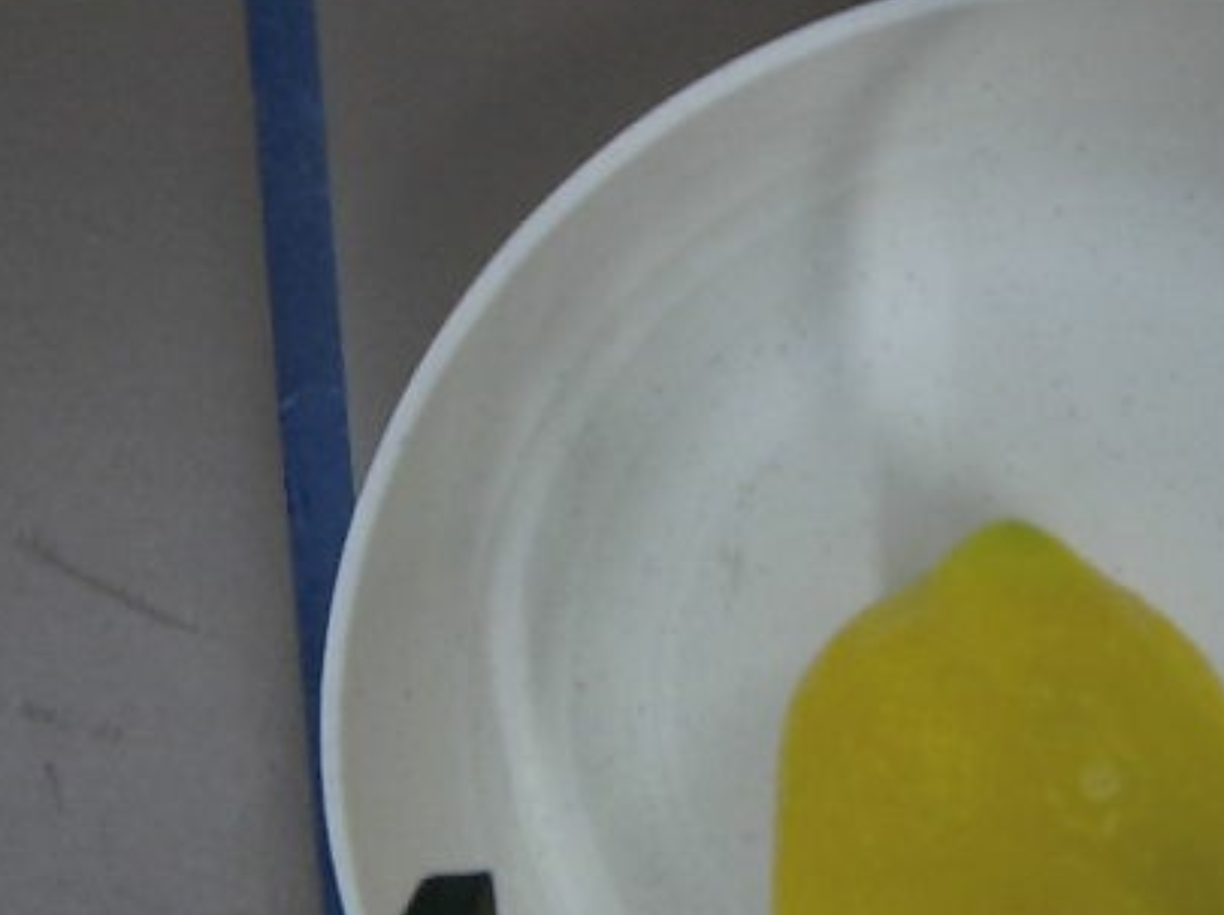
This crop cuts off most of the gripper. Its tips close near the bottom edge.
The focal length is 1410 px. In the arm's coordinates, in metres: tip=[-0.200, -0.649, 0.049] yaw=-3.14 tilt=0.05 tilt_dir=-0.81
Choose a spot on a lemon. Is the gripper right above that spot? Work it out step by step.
Lemon: at (1020, 853)
Where the gripper would land: (916, 898)
Offset right in the image ≈ 0.010 m
Offset up in the image ≈ 0.012 m
Image right, in the arm's axes = (cos(yaw), sin(yaw)) = (cos(-3.14), sin(-3.14)) = (-1.000, -0.002)
Image up, in the arm's axes = (-sin(yaw), cos(yaw)) = (0.002, -1.000)
Move = offset right × image right + offset up × image up = 0.010 × (-1.000, -0.002) + 0.012 × (0.002, -1.000) = (-0.010, -0.012) m
Goal = tip + move = (-0.200, -0.649) + (-0.010, -0.012) = (-0.210, -0.661) m
Distance to move = √((-0.010)² + (-0.012)²) = 0.016 m
Lined up (within 0.02 m)? 0.016 < 0.02, so yes
